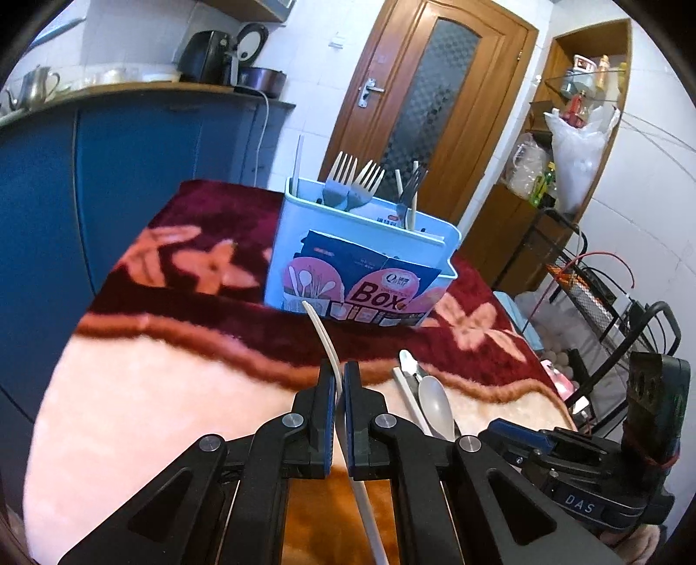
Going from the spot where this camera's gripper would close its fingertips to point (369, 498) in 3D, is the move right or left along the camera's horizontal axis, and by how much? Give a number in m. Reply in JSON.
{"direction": "right", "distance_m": 0.019}

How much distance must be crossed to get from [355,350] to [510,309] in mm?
517

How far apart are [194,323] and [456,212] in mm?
1549

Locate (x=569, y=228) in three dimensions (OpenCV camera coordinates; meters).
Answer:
(0.651, -0.197, 0.546)

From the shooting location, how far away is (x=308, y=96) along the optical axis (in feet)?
3.837

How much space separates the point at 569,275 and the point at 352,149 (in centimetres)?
124.5

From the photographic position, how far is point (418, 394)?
213 millimetres

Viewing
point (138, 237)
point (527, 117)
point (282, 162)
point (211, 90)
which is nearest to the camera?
point (138, 237)

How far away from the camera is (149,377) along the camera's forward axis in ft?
0.502

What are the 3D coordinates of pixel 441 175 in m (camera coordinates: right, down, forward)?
(0.557, -0.685, 1.323)

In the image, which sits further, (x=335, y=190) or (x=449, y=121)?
(x=449, y=121)

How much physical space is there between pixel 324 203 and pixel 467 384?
235 millimetres

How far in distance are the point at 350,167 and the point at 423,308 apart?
0.168m

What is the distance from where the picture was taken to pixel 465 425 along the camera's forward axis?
20.8 centimetres

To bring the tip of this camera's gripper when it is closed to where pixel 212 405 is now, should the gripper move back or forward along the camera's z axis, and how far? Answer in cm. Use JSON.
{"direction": "forward", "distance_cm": 2.9}

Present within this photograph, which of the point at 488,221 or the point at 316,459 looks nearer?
the point at 316,459

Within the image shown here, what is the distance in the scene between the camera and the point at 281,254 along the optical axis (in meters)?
0.220

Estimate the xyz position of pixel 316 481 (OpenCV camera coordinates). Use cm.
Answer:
(-1.6, 11.8, 14.3)

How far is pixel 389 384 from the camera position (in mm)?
222

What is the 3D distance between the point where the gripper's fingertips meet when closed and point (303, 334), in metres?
0.110

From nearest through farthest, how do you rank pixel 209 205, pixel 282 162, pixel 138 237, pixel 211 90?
pixel 138 237 < pixel 209 205 < pixel 211 90 < pixel 282 162

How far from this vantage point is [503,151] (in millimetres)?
1145

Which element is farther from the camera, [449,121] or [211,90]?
[449,121]

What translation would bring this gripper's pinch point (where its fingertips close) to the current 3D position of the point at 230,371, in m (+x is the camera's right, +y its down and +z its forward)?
(-0.083, 0.021, 0.054)

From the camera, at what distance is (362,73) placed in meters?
1.041

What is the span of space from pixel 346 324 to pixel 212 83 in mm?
1134

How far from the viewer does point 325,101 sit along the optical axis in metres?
1.179
